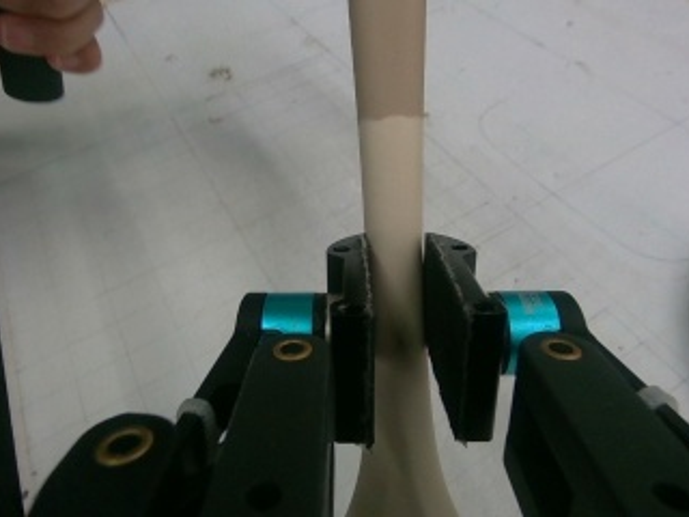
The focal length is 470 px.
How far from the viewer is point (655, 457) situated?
0.048m

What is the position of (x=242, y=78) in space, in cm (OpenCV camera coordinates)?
(-7.4, -13.0, 33.7)

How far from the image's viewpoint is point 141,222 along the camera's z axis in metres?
0.259

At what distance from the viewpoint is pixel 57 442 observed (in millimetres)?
189

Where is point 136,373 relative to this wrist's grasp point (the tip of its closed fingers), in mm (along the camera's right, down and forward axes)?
(-100, 44, 92)

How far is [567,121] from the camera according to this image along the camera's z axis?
0.280 metres

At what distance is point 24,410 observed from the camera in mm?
199

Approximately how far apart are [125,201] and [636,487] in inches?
10.98

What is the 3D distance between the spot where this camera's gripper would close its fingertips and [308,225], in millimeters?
140

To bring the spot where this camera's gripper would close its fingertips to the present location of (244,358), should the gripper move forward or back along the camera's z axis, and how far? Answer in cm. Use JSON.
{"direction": "back", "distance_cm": 3.6}

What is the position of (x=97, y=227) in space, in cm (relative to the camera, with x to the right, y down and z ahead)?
(-13.7, -1.7, 26.0)

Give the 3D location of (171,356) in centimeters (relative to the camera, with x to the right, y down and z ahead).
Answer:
(-7.7, 4.4, 20.8)

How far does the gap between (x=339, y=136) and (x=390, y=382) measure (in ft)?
0.698

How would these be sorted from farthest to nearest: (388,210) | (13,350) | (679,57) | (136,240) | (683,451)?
1. (679,57)
2. (136,240)
3. (13,350)
4. (388,210)
5. (683,451)

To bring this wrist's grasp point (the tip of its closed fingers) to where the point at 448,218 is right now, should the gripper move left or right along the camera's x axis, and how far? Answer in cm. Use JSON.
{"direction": "right", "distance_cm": 4.4}

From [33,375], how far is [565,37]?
0.388 m

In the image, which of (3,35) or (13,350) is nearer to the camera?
(3,35)

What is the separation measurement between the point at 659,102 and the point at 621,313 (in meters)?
0.163

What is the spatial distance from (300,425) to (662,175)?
269 mm

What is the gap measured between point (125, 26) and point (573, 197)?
38.3 centimetres

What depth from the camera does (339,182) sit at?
26.6cm

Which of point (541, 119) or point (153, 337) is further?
point (541, 119)

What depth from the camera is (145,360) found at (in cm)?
20.8

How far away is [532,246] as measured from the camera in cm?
22.7

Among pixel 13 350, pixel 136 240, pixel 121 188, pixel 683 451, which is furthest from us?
pixel 121 188

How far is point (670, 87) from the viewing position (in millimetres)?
292

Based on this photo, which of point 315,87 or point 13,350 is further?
point 315,87
